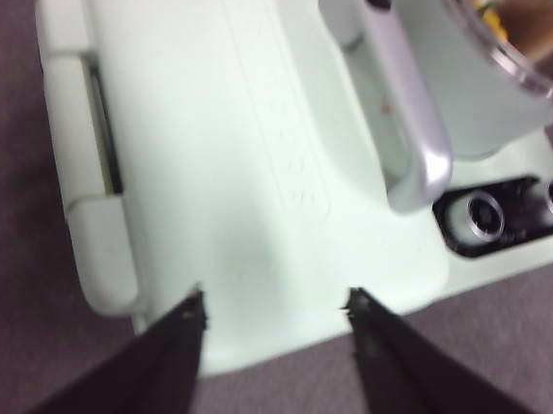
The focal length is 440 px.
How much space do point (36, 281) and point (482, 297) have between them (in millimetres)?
344

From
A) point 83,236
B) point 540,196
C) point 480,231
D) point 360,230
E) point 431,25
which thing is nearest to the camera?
point 83,236

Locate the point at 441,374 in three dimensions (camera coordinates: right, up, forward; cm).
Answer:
(2.9, -2.9, 7.8)

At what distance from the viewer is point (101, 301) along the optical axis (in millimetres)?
190

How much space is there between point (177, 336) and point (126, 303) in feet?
0.347

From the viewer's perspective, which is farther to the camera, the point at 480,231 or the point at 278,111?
the point at 480,231

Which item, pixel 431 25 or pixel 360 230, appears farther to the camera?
pixel 431 25

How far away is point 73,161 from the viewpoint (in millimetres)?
206

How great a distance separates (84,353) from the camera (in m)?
0.247

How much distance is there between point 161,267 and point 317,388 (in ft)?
0.550

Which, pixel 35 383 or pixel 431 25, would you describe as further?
pixel 431 25

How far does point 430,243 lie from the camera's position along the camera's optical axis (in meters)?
0.250

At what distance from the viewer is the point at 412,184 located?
231 mm

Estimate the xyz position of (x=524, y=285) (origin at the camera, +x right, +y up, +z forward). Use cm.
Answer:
(23.1, -7.3, 41.0)

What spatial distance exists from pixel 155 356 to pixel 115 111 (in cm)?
15.5

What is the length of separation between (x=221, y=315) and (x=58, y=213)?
13.6cm

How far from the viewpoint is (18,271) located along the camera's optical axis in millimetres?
248

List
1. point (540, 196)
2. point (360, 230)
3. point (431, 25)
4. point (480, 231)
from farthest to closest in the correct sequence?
point (540, 196)
point (480, 231)
point (431, 25)
point (360, 230)

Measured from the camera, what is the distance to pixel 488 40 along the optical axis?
0.237m

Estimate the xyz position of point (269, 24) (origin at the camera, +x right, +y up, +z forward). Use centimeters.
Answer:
(-0.4, 10.8, 25.8)

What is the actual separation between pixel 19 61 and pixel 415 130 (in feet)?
0.826

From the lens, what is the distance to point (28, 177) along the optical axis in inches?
10.43

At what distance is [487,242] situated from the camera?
0.302m
